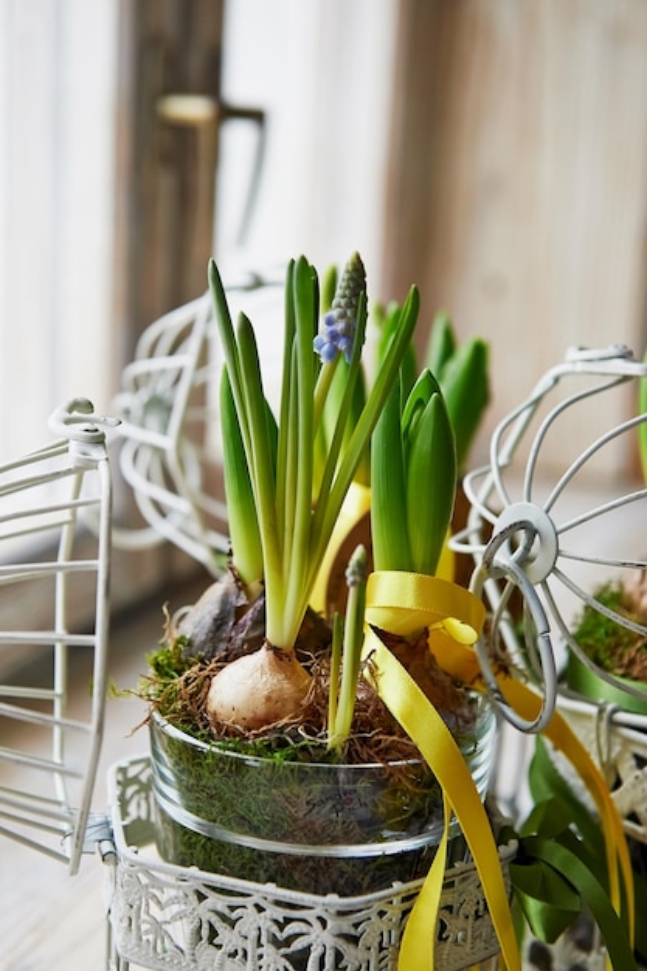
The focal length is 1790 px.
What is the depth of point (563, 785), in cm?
84.7
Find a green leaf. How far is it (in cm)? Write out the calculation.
Location: (239, 492)
Endpoints: (224, 369), (252, 587)
Span in the image = sqrt((252 - 224)^2 + (587 - 369)^2) = 220 px
Real span: about 8.7 cm
Depth = focal length * real span / span in the image = 1790 * 8.7 / 220 = 70.8 cm
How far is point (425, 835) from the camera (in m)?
0.685
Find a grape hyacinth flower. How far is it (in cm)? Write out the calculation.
Location: (342, 314)
Endpoints: (328, 363), (359, 255)
Span in the image = sqrt((359 - 328)^2 + (363 - 255)^2) = 112 px
Real span: about 4.1 cm
Depth = focal length * real span / span in the image = 1790 * 4.1 / 112 = 65.5 cm
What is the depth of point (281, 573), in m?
0.693
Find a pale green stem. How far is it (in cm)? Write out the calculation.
Location: (351, 647)
Endpoints: (340, 751), (362, 546)
Span in the image = sqrt((362 - 340)^2 + (751 - 546)^2) = 206 px
Real span: about 7.4 cm
Depth = focal length * real span / span in the image = 1790 * 7.4 / 206 = 64.3 cm
